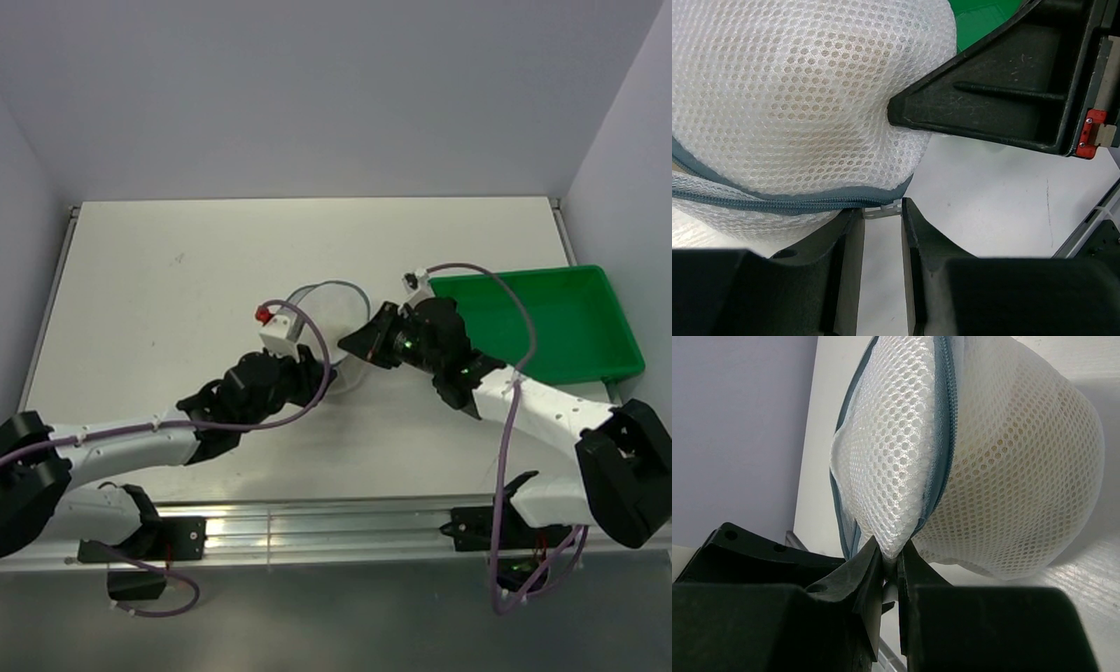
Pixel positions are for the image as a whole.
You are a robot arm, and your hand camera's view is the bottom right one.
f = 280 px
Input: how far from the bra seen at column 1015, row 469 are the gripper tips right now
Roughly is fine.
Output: The gap is 7 centimeters.
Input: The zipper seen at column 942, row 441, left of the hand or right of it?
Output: Right.
